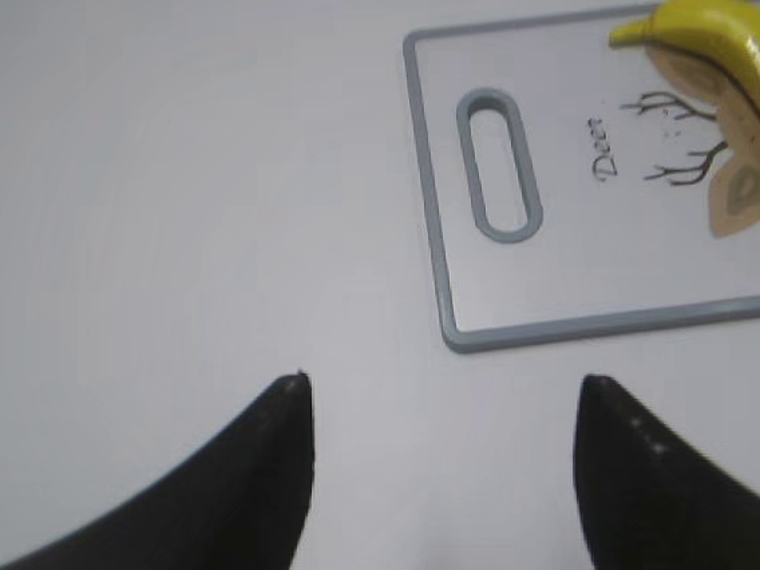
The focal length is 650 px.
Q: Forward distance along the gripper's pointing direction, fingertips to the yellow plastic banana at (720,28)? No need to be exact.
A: 0.32m.
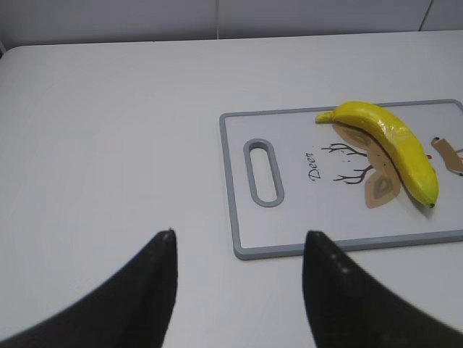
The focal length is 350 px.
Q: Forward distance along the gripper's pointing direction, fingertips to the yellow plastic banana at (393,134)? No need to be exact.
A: 0.33m.
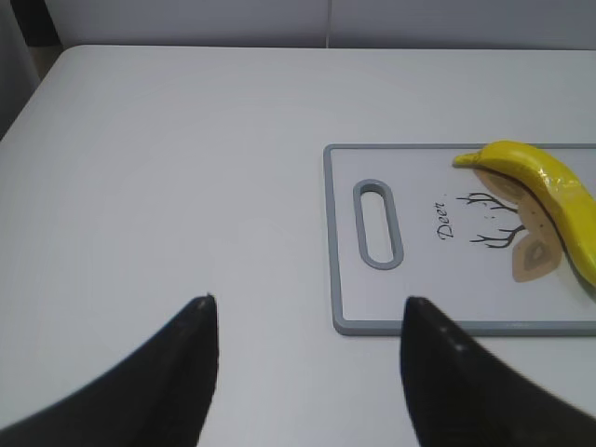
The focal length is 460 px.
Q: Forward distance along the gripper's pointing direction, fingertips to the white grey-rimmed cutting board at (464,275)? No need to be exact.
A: 0.26m.
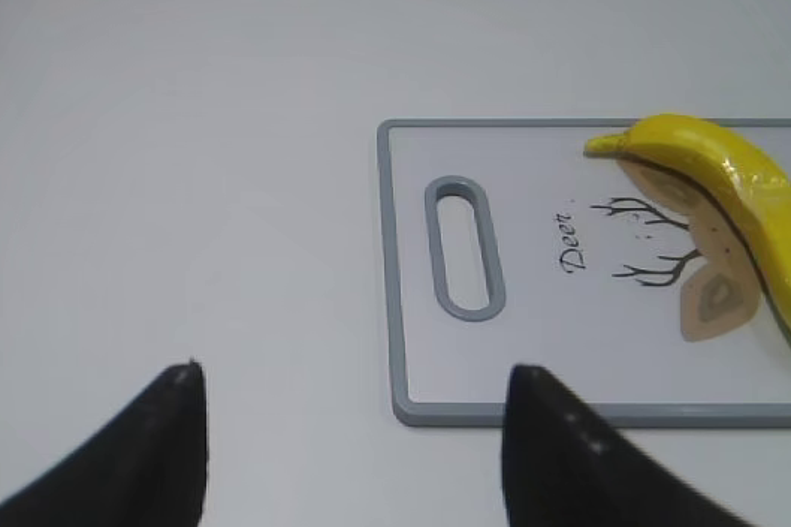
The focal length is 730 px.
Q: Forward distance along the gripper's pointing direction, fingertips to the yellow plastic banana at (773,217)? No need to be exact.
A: 0.29m.
